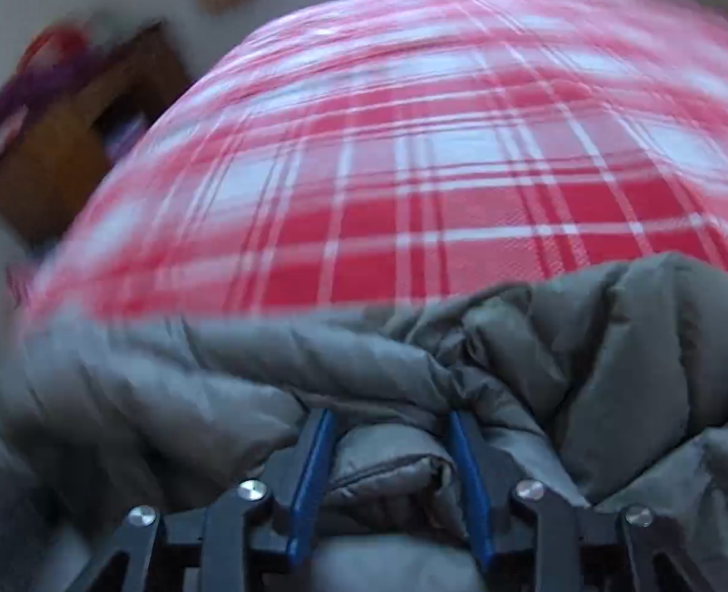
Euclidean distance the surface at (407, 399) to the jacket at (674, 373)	0.090 metres
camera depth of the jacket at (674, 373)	0.090 metres
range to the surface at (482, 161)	0.195 metres
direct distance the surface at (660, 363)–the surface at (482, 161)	0.143 metres
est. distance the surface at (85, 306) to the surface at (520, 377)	0.294 metres
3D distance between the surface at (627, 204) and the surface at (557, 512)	0.155 metres
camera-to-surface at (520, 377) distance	0.109 metres
